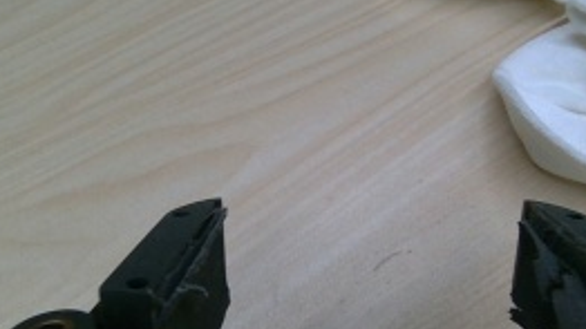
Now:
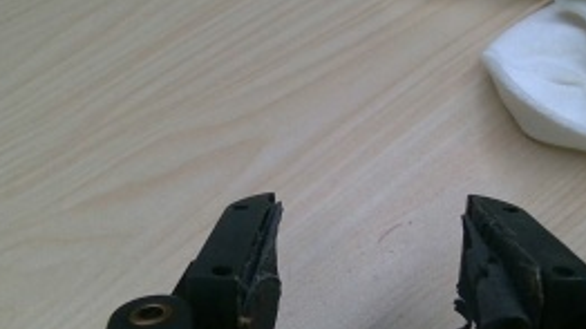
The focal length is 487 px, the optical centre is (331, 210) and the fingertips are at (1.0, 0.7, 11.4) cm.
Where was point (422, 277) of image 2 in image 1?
[422, 312]
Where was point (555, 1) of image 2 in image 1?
[570, 21]
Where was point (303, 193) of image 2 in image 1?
[295, 208]
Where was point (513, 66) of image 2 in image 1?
[524, 87]
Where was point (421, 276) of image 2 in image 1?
[421, 311]
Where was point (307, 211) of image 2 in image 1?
[298, 228]
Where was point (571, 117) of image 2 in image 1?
[582, 149]
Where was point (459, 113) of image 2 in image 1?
[465, 133]
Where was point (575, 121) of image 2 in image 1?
out of view
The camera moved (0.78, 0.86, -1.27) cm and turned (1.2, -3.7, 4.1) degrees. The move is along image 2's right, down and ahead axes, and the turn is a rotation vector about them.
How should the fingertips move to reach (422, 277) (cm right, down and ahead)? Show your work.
In image 1: (422, 312)
Lens distortion: small
Without the rotation = (422, 312) rotated by (-1.2, 3.7, -4.1) degrees = (463, 316)
Parallax in x = 463 - 422 = 41 px
Pixels from centre = 463 - 331 = 132 px
Depth = (focal length × move right - pixels from centre × move ahead) / parallax = (487 × 0.78 - 132 × (-1.27)) / 41 = (379.86 - (-167.64)) / 41 = 547.5 / 41 = 13.4 cm
Right of the camera = (x - centre x) × depth / focal length = (422 - 331) × 13.4 / 487 = 2.5 cm
Down from the camera = (y - centre y) × depth / focal length = (277 - 210) × 13.4 / 487 = 1.8 cm
From the fingertips = (right, down, depth) - fingertips = (2.5, 1.8, 13.4) - (1.0, 0.7, 11.4) = (1.5, 1.1, 2.0) cm
If I closed now, would that point be between the fingertips? no
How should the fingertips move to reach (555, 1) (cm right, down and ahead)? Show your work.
In image 1: (570, 21)
Lens distortion: small
Without the rotation = (570, 21) rotated by (-1.2, 3.7, -4.1) degrees = (594, 8)
Parallax in x = 594 - 555 = 39 px
Pixels from centre = 594 - 331 = 263 px
Depth = (focal length × move right - pixels from centre × move ahead) / parallax = (487 × 0.78 - 263 × (-1.27)) / 39 = (379.86 - (-334.01)) / 39 = 713.87 / 39 = 18.3 cm
Right of the camera ≈ 8.5 cm
Down from the camera ≈ -8.0 cm
From the fingertips = (right, down, depth) - fingertips = (8.5, -8.0, 18.3) - (1.0, 0.7, 11.4) = (7.5, -8.7, 6.9) cm
If I closed now, would that point be between the fingertips? no
